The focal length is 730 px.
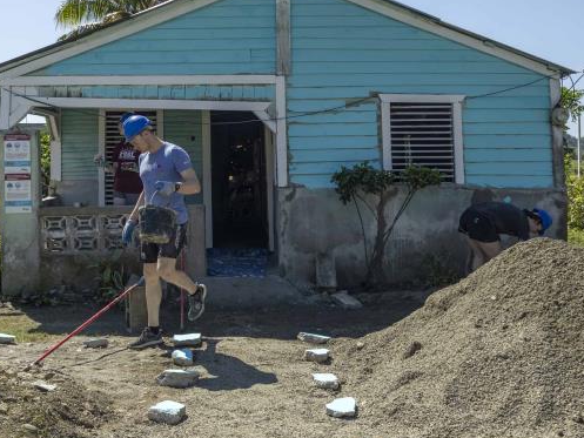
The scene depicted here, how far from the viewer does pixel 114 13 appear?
20624 millimetres

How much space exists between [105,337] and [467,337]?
11.3ft

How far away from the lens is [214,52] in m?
9.45

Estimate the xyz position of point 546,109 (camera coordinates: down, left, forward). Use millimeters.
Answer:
(-1457, -3363, 10142)

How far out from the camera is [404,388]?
4.92 metres

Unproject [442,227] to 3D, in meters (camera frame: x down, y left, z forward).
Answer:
(0.10, -1.96, 9.93)

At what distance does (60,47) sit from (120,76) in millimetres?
828

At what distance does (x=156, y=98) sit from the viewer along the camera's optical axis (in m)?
9.30

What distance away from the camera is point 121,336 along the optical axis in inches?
276

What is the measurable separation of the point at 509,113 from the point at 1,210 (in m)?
6.72

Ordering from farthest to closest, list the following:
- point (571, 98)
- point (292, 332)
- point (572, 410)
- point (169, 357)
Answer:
point (571, 98), point (292, 332), point (169, 357), point (572, 410)

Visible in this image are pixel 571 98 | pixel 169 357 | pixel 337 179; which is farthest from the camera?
pixel 571 98

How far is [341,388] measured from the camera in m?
5.34

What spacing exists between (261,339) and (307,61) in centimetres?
418

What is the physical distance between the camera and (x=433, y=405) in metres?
4.57

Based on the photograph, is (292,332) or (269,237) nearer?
(292,332)

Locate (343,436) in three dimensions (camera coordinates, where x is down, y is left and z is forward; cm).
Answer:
(125, -29, 431)

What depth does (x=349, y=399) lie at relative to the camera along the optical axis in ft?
15.9

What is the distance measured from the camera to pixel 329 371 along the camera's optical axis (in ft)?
19.0

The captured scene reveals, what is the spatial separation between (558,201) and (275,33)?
171 inches

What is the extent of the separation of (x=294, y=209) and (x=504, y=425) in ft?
18.1

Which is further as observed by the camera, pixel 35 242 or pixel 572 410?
pixel 35 242

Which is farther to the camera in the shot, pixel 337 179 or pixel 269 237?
pixel 269 237
